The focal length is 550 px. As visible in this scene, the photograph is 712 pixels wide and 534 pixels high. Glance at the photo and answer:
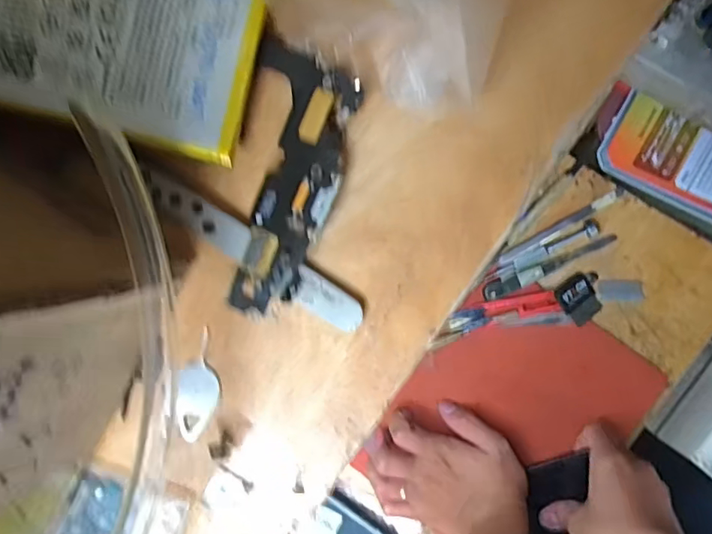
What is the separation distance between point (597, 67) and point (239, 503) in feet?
0.503

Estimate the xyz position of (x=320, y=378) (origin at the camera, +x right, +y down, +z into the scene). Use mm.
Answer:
(-10, 31, 153)

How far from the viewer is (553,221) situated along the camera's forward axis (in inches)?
20.24

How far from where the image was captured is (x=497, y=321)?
0.522 m

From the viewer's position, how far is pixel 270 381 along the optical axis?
15.6cm

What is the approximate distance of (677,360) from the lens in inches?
19.91

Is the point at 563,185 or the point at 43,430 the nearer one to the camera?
the point at 43,430

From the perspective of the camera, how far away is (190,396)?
0.522 ft

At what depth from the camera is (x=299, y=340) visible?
0.505 ft

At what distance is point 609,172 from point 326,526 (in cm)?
43.9

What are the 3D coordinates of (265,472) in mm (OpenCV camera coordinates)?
(-26, 59, 157)

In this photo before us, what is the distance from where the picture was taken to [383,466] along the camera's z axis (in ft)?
1.645

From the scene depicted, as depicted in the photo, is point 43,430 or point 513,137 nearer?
point 43,430

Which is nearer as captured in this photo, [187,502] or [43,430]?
[43,430]

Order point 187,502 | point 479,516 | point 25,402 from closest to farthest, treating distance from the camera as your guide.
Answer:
point 25,402 < point 187,502 < point 479,516

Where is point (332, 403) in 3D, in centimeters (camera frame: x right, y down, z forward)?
(-0.6, 3.8, 15.3)

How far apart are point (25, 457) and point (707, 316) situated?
0.548m

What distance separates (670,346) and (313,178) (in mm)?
482

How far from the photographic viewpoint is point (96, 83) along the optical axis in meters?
0.138

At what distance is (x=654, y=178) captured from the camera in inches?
19.98

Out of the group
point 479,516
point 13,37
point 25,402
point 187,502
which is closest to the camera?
point 25,402

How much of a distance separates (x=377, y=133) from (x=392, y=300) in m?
0.045

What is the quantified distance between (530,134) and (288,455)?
110 millimetres
